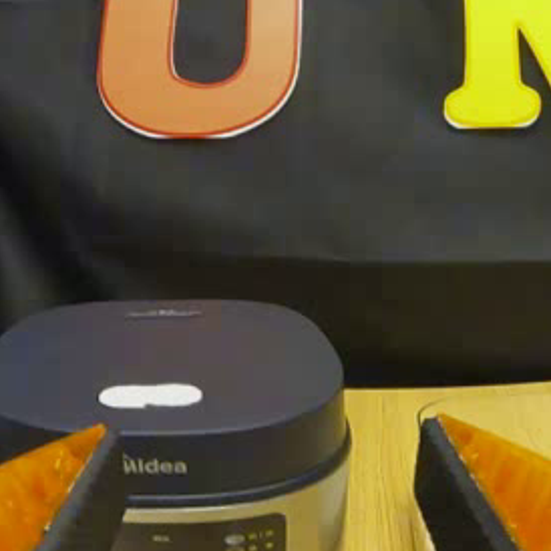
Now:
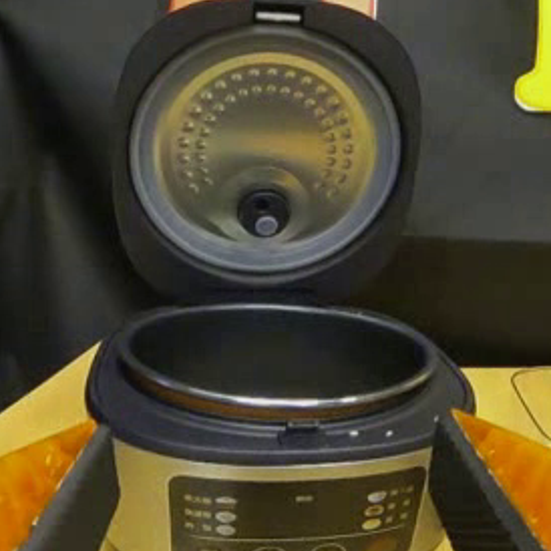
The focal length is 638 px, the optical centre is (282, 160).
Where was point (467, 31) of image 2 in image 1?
[395, 48]
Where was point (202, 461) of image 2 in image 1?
hidden
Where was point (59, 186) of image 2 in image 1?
[6, 219]
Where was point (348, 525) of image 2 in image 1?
out of view
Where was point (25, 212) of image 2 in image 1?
out of view
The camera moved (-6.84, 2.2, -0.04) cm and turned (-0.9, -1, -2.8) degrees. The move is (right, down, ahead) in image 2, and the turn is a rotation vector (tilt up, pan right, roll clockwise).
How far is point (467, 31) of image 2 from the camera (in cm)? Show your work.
In image 1: (395, 48)
Lens distortion: too large to triangulate
Estimated depth ≈ 70.4 cm
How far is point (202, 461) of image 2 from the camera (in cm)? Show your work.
In image 1: hidden, so can't triangulate
Estimated depth ≈ 24.0 cm
